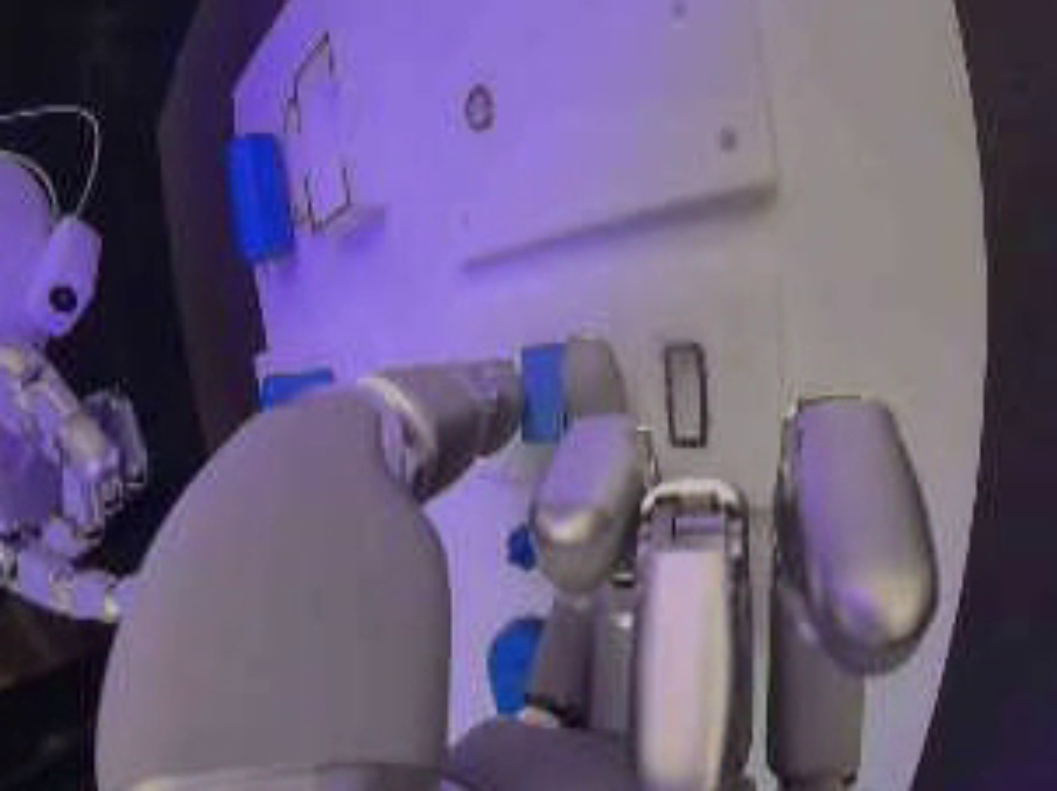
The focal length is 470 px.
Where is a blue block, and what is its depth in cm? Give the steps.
Pixel: (260, 204)
Edge pixels: (251, 134), (267, 256)
Size in the image = √((267 − 251)² + (256 − 134)²) = 123 px
Real size ≈ 6.3 cm
Depth = focal length × real size ÷ size in the image = 470 × 6.3 ÷ 123 = 24.1 cm
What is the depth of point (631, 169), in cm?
11.6
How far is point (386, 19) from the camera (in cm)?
17.0
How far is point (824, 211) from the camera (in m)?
0.091
